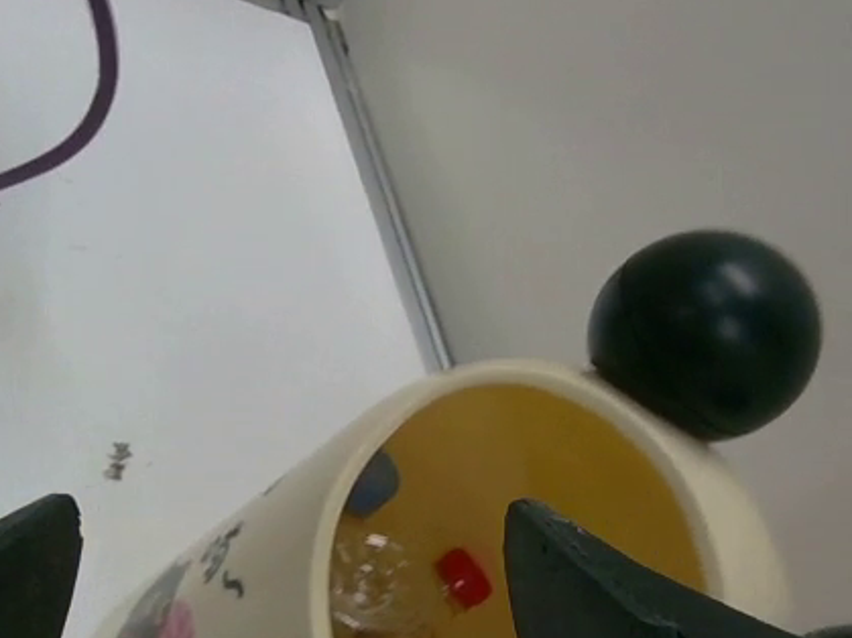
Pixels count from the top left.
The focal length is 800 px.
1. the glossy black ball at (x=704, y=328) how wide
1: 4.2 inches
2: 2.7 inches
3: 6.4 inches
2
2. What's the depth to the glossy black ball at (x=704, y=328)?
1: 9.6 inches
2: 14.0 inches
1
